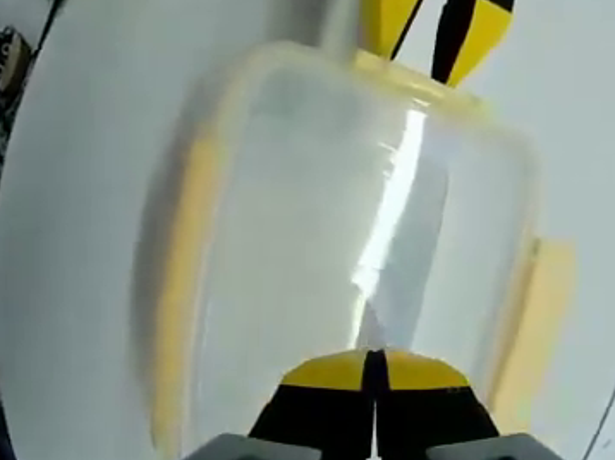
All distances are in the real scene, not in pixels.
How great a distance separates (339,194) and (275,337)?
8.7cm

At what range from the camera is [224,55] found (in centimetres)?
18.0

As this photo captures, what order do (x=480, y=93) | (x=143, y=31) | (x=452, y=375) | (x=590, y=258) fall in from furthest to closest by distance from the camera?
(x=590, y=258)
(x=480, y=93)
(x=143, y=31)
(x=452, y=375)

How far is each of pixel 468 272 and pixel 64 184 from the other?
249mm

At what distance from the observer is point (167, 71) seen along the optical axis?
0.577ft

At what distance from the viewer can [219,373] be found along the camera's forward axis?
19.3 centimetres

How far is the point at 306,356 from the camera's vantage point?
0.657 feet

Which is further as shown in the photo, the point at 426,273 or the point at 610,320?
the point at 610,320

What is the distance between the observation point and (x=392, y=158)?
0.654 ft

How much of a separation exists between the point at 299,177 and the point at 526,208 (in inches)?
6.19

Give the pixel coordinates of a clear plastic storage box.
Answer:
[353, 222]

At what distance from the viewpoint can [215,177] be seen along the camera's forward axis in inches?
7.29

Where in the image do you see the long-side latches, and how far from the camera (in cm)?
(181, 290), 18.7 cm

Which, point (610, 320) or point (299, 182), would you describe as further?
point (610, 320)

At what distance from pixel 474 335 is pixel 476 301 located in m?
0.025

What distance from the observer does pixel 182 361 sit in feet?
0.622

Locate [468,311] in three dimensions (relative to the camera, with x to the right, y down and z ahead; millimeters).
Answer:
(102, 55, 216)

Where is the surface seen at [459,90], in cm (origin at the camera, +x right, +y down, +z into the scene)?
(9.4, -8.9, 20.3)

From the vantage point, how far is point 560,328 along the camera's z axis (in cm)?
23.4
